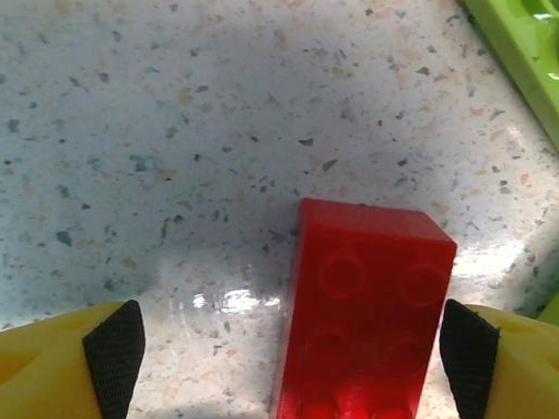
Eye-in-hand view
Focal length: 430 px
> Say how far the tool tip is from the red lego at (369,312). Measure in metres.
0.017 metres.
